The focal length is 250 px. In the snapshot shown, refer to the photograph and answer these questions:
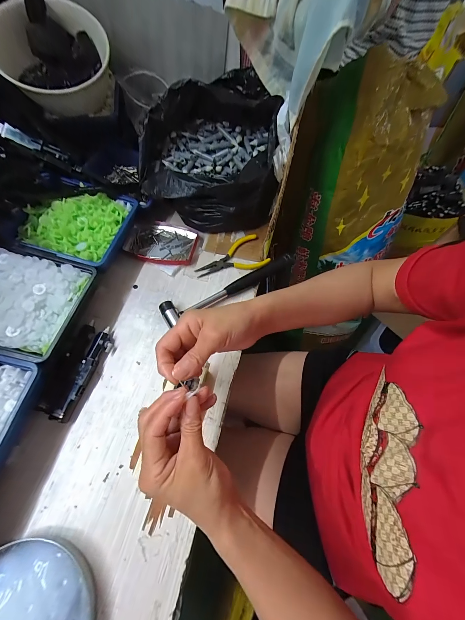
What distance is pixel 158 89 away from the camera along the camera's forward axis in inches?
19.46

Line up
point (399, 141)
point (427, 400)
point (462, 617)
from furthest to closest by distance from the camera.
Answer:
1. point (399, 141)
2. point (427, 400)
3. point (462, 617)

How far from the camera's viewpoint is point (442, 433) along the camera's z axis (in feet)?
0.632

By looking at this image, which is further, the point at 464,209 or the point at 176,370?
the point at 464,209

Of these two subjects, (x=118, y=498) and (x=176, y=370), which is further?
(x=118, y=498)

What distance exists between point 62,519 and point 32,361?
18.0cm

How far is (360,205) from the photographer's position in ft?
1.660

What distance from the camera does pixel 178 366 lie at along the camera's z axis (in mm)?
231

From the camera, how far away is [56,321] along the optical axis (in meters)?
0.332

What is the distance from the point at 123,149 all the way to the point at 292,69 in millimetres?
330

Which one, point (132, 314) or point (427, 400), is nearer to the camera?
point (427, 400)

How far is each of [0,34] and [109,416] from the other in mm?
626

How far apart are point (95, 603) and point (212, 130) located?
0.661m

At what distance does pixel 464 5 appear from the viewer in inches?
48.08

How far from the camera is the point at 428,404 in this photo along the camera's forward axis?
8.17 inches

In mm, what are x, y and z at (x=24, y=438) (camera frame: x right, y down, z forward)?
(-261, 162, 308)

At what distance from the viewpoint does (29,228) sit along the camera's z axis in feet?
1.230

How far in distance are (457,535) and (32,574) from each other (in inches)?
14.53

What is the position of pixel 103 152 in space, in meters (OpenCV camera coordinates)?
(-0.255, -0.312, 0.486)

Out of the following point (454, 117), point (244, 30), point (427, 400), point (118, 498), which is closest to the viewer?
point (427, 400)

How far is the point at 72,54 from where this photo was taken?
15.83 inches

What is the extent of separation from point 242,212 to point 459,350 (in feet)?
1.127

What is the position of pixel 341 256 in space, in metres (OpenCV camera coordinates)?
(0.268, -0.132, 0.601)
